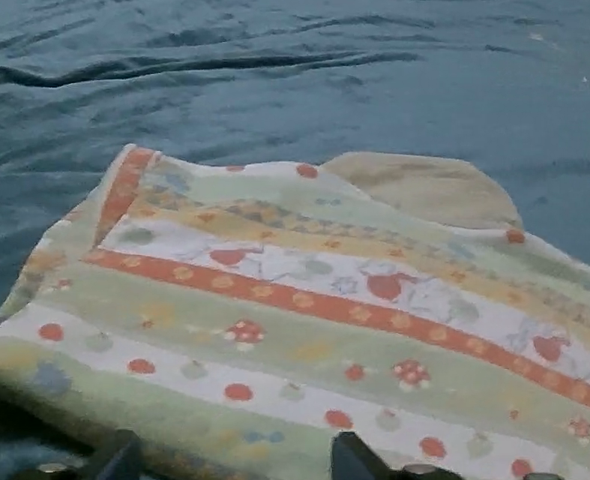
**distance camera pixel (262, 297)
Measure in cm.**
Approximately 22 cm.

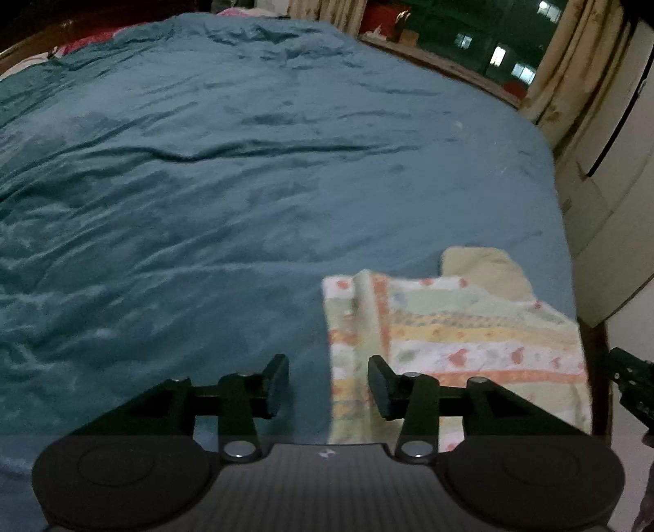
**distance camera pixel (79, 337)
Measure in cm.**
Approximately 18 cm.

